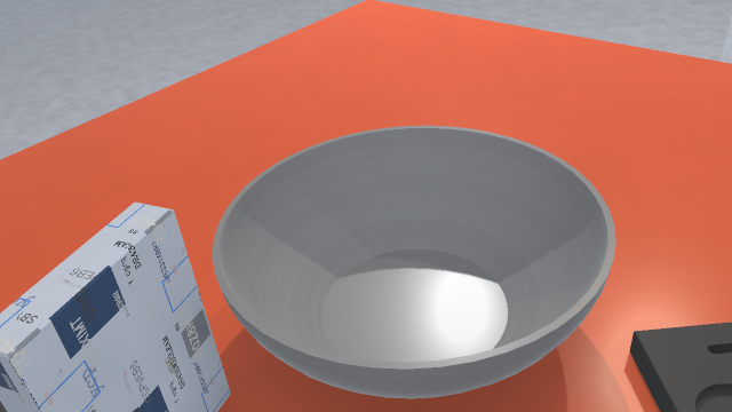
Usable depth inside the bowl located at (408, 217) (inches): 2.4
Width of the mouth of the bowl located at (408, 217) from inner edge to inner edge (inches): 7.5
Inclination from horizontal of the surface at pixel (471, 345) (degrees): 0
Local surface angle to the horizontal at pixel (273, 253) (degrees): 51
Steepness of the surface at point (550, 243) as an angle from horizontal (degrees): 50
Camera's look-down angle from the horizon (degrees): 34
